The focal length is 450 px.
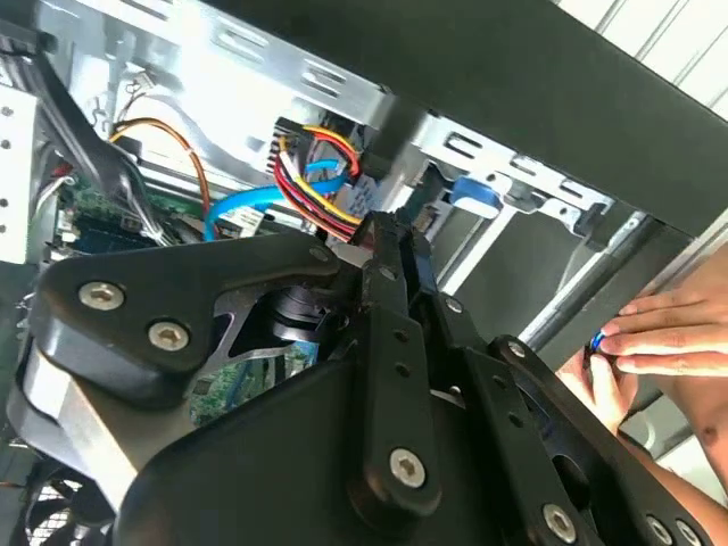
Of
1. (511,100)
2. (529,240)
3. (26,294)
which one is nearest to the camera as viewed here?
(511,100)

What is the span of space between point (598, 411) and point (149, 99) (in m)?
0.480

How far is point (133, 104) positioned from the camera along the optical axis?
0.882 feet

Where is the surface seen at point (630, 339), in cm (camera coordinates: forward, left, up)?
(40.9, -24.6, -6.3)

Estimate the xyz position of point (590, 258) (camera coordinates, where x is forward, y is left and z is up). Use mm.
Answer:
(177, -90, 5)

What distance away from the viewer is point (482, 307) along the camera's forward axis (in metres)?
0.244

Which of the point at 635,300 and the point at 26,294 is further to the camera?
the point at 635,300

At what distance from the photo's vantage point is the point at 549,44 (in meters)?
0.118

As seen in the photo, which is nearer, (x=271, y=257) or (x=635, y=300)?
(x=271, y=257)

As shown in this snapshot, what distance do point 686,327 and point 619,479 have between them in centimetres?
39.1

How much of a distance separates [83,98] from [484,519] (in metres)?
0.241

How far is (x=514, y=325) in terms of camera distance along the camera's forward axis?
0.208 m

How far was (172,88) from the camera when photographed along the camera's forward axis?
27.0 centimetres

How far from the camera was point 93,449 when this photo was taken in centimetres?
6.4

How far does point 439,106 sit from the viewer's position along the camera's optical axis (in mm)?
125

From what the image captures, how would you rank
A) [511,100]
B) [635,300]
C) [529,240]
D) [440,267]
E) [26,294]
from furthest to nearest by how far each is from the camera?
1. [635,300]
2. [26,294]
3. [529,240]
4. [440,267]
5. [511,100]

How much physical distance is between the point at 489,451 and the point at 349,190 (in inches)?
6.76

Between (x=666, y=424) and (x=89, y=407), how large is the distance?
8.818 feet

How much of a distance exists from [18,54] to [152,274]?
10.7 centimetres

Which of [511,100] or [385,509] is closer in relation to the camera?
[385,509]

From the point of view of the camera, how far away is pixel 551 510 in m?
0.066

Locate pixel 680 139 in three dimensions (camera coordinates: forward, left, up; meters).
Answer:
(0.142, -0.101, 0.042)

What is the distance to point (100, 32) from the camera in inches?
7.80
